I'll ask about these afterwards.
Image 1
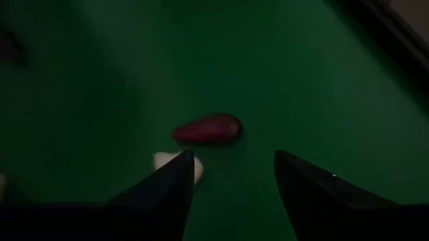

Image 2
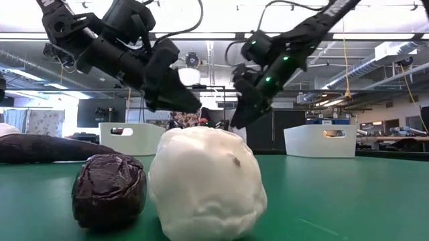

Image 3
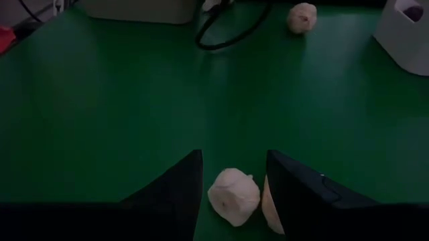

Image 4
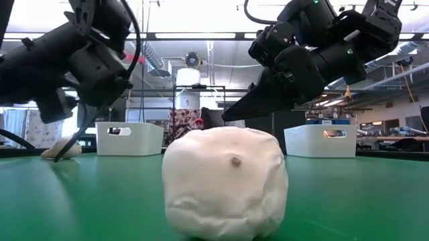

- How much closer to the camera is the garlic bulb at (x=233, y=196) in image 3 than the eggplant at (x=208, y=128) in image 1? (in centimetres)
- 3.5 cm.
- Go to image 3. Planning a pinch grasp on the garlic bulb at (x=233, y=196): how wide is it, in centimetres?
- 3.2 cm.
